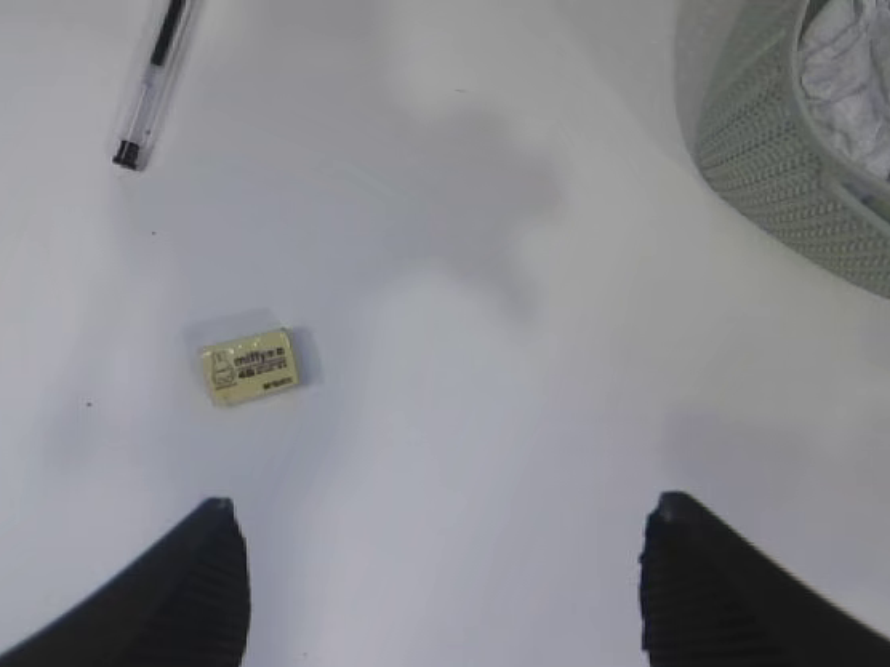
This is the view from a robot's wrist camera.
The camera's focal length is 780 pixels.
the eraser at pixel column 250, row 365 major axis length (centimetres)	3.2
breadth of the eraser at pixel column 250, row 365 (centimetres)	2.2
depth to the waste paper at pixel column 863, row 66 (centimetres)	29.4
